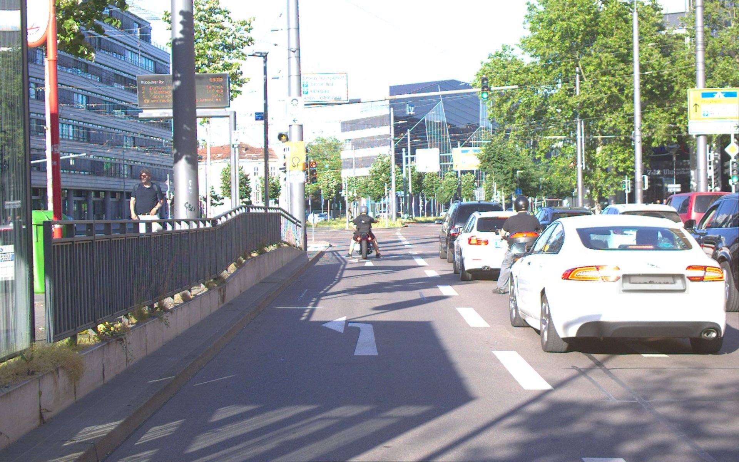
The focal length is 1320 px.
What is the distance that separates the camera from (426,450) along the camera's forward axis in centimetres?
845

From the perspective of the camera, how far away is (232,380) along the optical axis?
1175 centimetres

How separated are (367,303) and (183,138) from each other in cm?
439

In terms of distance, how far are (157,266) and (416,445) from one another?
5.56 m

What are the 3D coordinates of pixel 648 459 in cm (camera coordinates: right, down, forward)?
(176, 144, 824)

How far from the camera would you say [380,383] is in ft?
37.8

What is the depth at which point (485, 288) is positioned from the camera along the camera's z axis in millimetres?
25142

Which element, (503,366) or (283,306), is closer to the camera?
(503,366)

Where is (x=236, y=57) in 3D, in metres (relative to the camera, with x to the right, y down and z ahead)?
(-2.81, -3.61, 28.35)

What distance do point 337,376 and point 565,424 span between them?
3.01m

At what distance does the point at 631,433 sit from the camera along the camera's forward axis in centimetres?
908

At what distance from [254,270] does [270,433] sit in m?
12.9

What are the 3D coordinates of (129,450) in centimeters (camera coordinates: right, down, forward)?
(-150, 141, 834)

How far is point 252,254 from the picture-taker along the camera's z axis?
22548 millimetres

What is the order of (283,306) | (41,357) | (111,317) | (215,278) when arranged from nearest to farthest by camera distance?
(41,357) < (111,317) < (215,278) < (283,306)

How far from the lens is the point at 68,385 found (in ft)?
29.3

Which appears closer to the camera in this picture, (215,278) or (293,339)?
(293,339)

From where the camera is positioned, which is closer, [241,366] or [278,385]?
[278,385]

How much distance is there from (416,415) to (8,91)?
3.68 metres

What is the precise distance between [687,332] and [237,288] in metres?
8.26

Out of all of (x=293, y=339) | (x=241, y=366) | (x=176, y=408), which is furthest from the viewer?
(x=293, y=339)

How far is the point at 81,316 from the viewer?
9993mm

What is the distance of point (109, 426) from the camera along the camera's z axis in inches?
335
